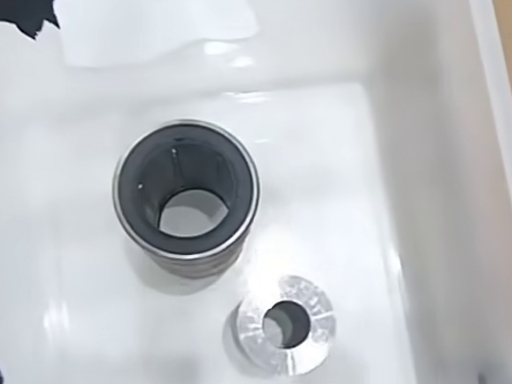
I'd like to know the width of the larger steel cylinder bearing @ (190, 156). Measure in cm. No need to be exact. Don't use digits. Five centimetres.
